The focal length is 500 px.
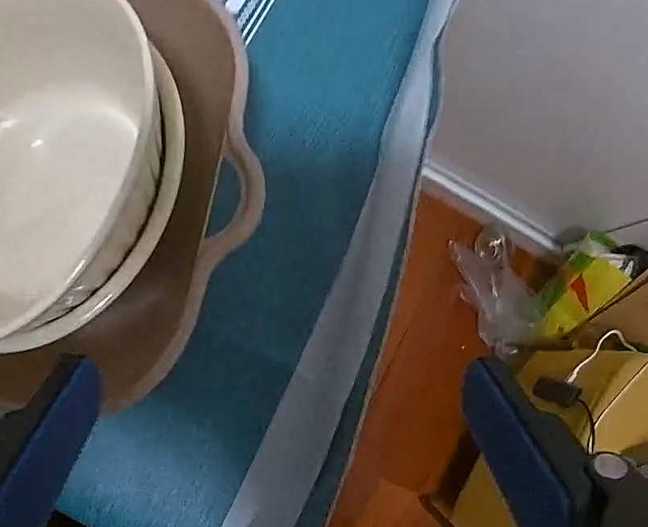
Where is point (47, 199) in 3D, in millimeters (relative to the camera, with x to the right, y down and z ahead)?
(-96, -21, 155)

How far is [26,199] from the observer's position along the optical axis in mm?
154

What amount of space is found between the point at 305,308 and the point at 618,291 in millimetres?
756

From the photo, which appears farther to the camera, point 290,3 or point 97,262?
point 290,3

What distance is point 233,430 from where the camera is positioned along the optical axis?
0.188m

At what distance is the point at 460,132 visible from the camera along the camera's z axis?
2.610 ft

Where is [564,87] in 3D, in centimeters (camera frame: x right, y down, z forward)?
(32.1, -22.1, 57.4)

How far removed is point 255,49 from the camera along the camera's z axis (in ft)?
0.684

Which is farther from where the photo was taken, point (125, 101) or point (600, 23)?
point (600, 23)

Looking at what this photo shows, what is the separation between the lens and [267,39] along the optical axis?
210 mm

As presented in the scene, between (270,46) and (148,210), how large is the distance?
0.379ft

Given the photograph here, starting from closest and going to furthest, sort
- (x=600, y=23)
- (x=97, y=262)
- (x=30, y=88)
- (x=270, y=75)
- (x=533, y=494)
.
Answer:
(x=533, y=494) → (x=97, y=262) → (x=30, y=88) → (x=270, y=75) → (x=600, y=23)

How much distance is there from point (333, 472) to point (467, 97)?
0.660 metres

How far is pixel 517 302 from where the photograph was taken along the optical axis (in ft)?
3.047

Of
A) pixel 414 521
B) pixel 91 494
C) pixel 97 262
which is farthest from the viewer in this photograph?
pixel 414 521

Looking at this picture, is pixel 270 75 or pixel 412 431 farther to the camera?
pixel 412 431

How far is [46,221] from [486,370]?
145 millimetres

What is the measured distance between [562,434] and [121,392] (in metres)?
0.108

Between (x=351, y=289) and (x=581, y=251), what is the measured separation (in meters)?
0.753

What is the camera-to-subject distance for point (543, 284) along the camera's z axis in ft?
3.237

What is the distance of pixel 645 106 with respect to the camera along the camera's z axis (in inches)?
20.55

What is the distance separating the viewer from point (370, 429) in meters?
0.938

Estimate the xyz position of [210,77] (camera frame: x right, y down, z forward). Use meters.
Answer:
(-0.036, -0.060, 0.150)
